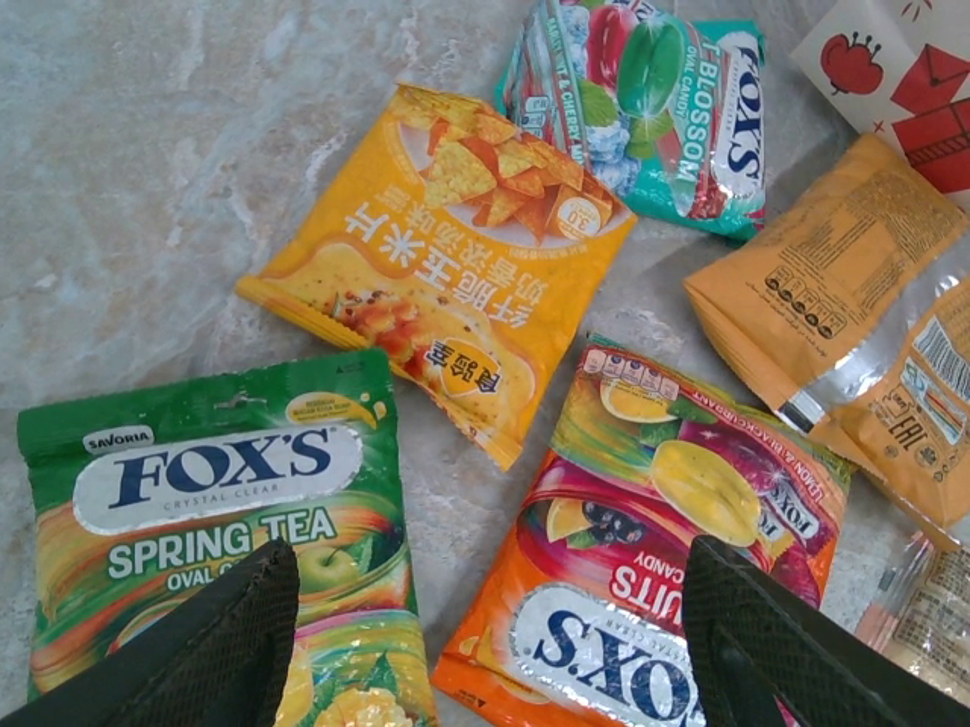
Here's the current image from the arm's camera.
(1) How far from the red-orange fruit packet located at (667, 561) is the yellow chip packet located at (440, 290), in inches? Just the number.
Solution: 5.6
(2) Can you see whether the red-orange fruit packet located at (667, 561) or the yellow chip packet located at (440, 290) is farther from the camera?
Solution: yellow chip packet
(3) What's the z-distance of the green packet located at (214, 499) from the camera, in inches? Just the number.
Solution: 8.1
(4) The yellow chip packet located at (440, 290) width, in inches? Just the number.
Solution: 5.0
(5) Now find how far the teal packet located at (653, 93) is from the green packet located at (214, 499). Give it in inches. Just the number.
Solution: 10.6
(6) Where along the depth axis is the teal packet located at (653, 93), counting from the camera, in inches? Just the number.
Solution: 11.5
